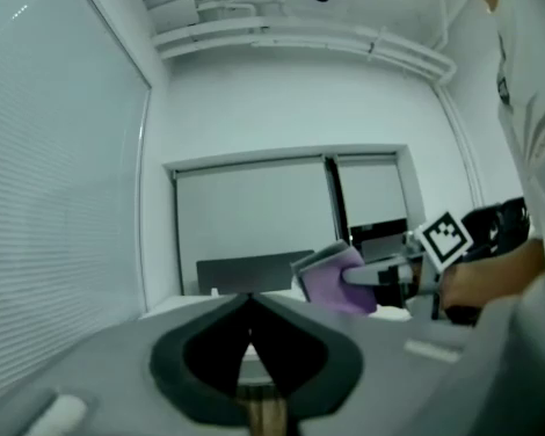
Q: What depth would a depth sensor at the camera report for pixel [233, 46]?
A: 4.7 feet
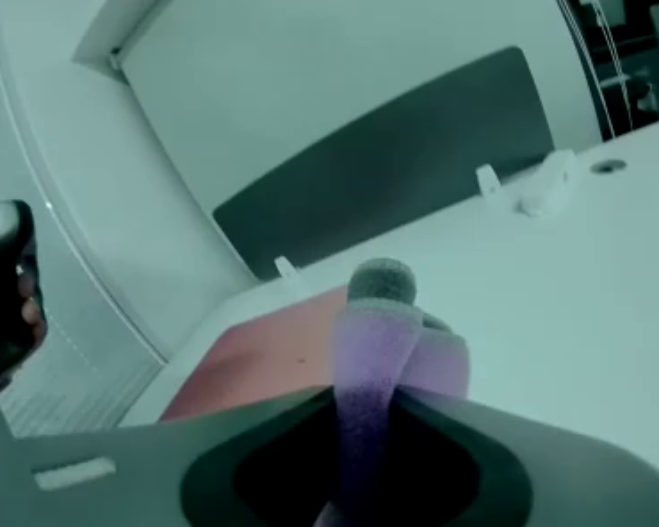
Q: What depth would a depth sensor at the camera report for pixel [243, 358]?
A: 1.5 feet
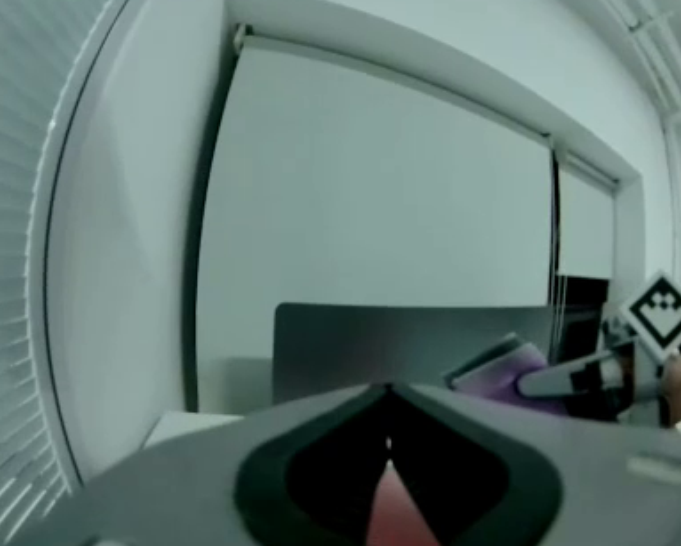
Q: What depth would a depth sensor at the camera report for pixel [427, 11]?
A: 2.0 feet
